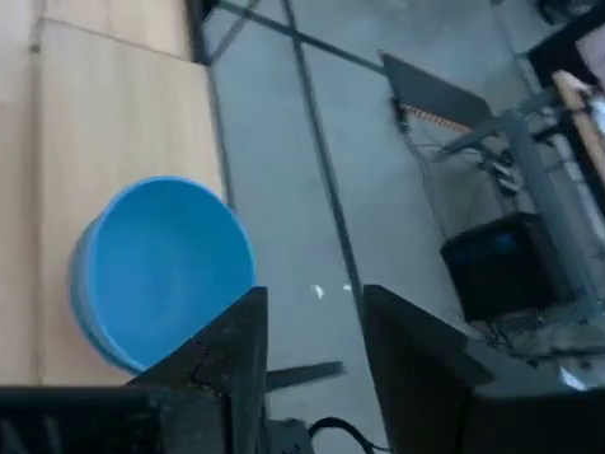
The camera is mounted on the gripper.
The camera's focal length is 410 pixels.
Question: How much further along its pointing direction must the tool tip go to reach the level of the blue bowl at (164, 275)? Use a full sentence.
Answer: Only counting the approach direction, the blue bowl at (164, 275) is forward of the fingertip plane by 23.9 cm.

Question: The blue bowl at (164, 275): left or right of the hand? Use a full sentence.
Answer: To grasp the blue bowl at (164, 275), the jaws have to slide left.

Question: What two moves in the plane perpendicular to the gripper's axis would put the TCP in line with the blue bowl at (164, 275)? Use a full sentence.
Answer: The in-plane displacement from the gripper axis to the blue bowl at (164, 275) amounts to 11.0 cm left and 11.2 cm down.

